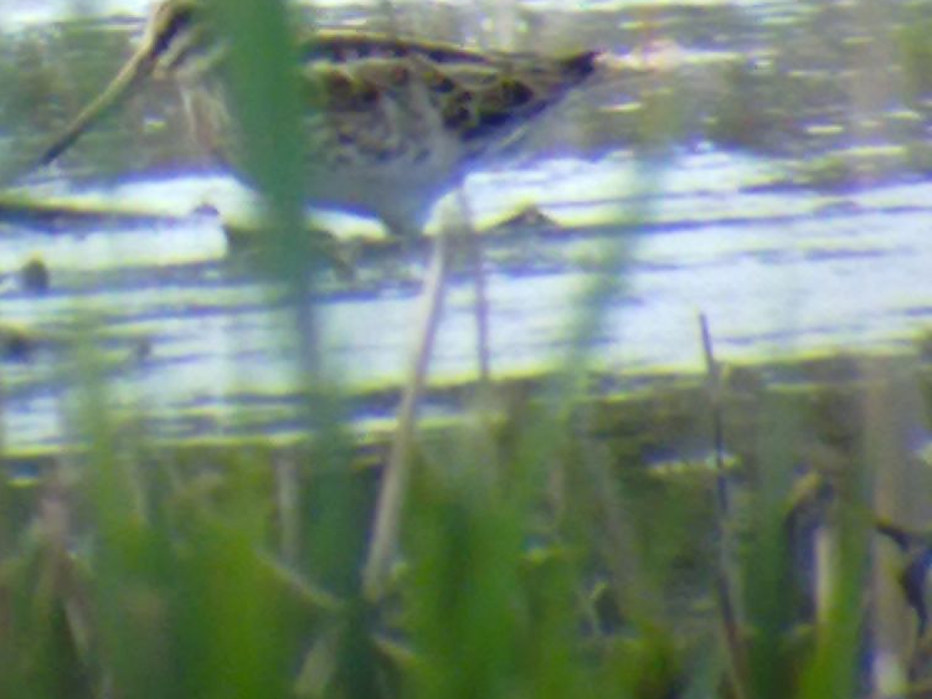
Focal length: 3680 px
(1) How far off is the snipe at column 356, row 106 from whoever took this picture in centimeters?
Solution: 149 cm.
